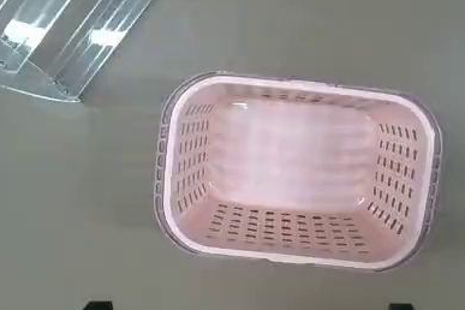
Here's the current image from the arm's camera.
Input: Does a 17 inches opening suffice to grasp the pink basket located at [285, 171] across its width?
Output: yes
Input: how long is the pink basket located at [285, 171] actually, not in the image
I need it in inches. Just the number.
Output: 11.7
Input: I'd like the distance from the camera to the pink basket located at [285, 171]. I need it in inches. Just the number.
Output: 26.2
